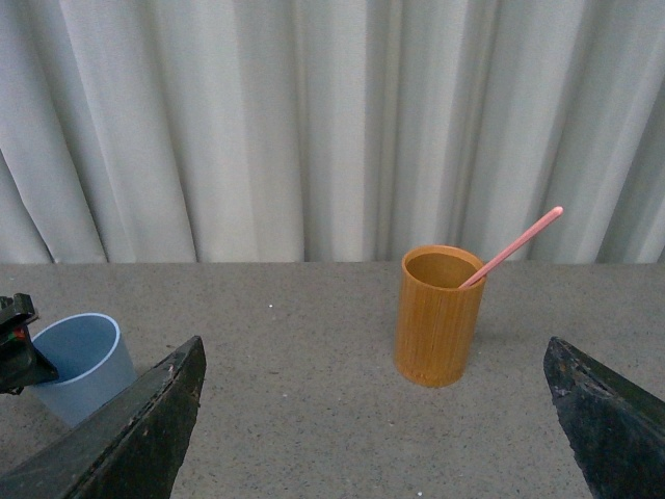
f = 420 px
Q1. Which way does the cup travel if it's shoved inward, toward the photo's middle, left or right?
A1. left

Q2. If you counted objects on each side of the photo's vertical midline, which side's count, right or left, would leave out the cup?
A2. left

